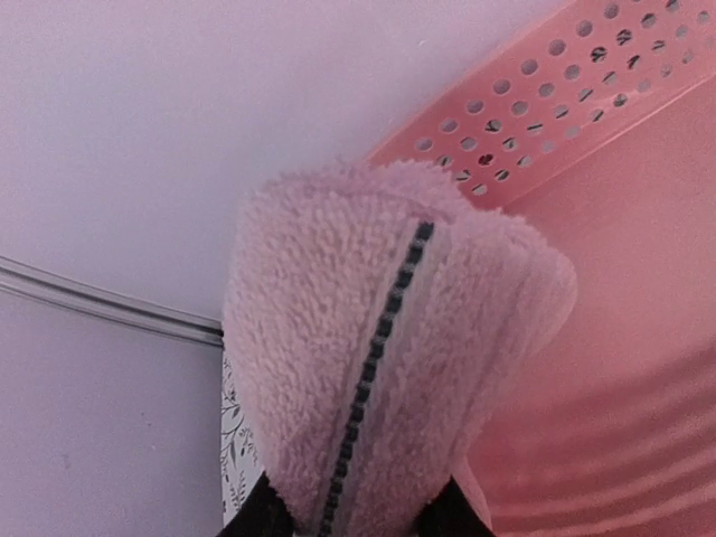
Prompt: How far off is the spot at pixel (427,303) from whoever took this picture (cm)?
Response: 5.3 cm, roughly.

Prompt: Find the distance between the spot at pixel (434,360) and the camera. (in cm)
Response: That's 5.5 cm.

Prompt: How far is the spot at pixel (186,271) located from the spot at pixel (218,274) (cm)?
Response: Somewhere around 3.5 cm.

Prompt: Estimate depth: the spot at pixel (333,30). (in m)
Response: About 0.173 m.

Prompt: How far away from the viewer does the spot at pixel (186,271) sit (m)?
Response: 0.374 m, roughly.

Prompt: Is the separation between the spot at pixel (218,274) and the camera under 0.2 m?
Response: no

